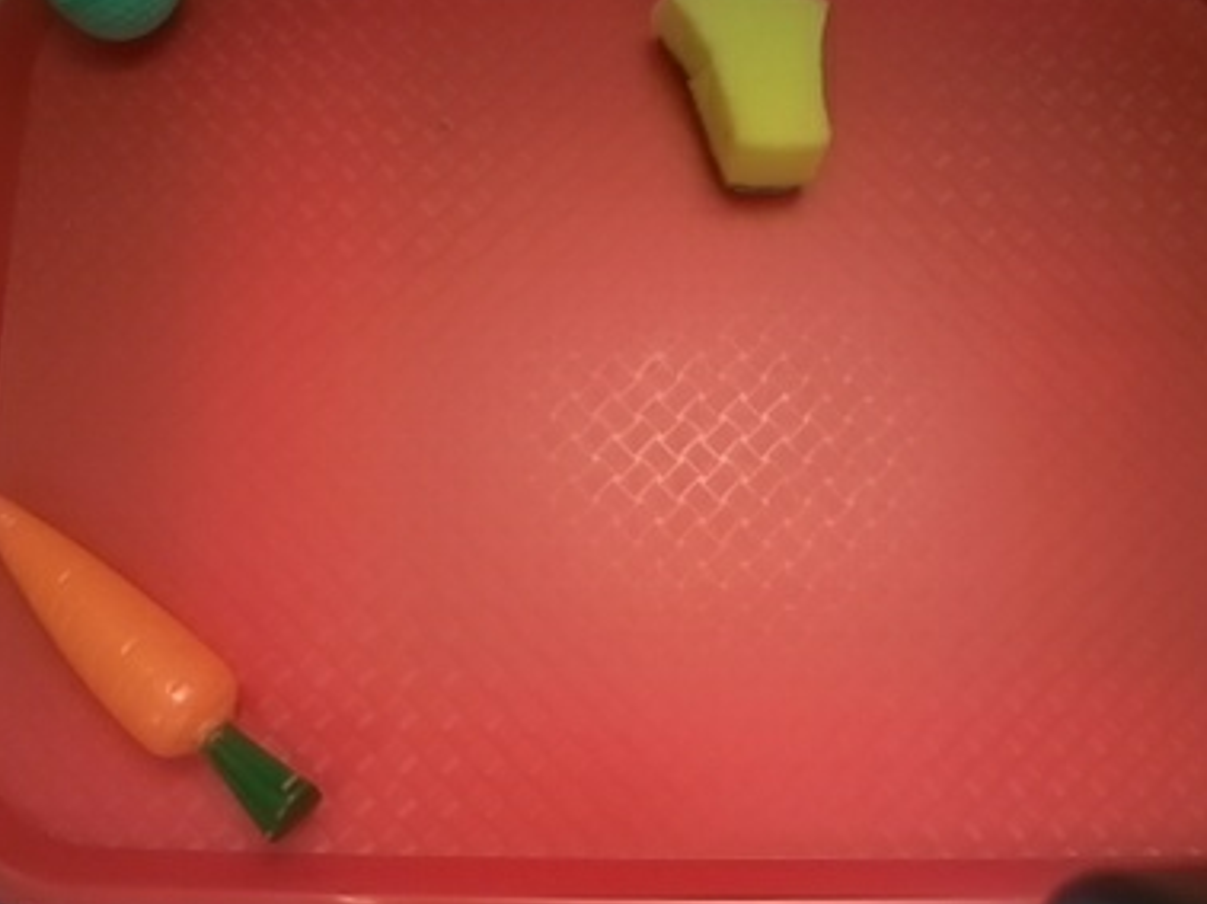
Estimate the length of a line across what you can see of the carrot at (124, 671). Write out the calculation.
True span ≈ 2.8 cm
Opposite edges: (97, 699), (176, 620)
Span in pixels = √((176 − 97)² + (699 − 620)²) = 112 px
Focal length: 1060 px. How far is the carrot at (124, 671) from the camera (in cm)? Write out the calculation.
Distance = focal length × true span / span in pixels = 1060 × 2.8 / 112 = 26.5 cm
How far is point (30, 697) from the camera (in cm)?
28.3
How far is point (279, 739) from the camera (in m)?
0.282
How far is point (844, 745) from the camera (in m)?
0.283
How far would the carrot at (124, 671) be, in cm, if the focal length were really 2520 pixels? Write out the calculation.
Distance = focal length × true span / span in pixels = 2520 × 2.8 / 112 = 63.0 cm
